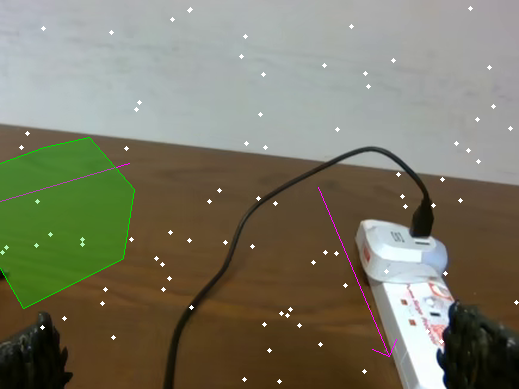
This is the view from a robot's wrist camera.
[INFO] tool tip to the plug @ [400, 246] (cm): 28.3
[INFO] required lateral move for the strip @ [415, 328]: right
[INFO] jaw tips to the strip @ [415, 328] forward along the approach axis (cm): 16.7
